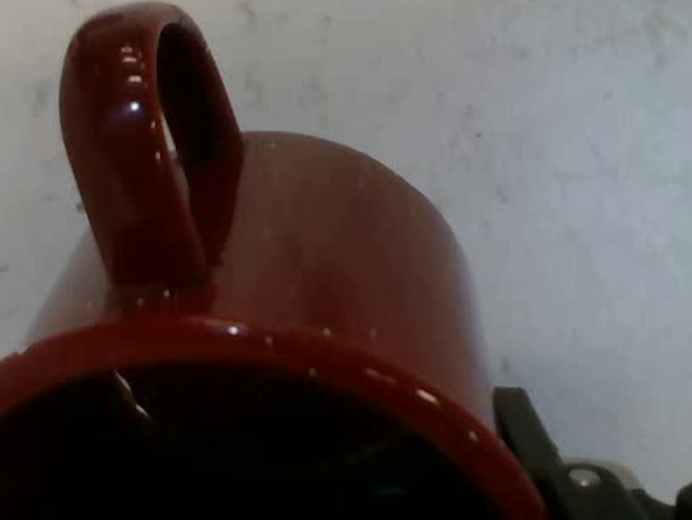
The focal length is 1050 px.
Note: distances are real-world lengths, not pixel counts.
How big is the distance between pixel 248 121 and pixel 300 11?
0.031m

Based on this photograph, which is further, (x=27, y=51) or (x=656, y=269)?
(x=27, y=51)

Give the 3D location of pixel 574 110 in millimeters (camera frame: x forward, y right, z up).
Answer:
(253, 54, 35)

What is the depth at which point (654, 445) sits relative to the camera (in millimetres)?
237

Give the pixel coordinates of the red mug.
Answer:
(307, 306)

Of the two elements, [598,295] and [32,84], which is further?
[32,84]

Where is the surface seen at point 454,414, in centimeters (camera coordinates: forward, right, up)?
(12.0, 1.2, -1.7)

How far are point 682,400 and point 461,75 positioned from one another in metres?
0.091

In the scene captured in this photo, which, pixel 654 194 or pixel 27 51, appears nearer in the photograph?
pixel 654 194

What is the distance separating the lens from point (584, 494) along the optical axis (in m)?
0.133

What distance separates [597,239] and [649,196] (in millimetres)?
15

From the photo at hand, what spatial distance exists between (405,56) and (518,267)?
6.0cm

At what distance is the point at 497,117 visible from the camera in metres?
0.256

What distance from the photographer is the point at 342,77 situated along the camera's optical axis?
0.265 metres

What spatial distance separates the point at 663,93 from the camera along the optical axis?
0.250m

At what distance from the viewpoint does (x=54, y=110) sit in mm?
278

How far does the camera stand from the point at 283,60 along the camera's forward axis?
0.269m

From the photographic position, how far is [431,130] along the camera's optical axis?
0.848 ft
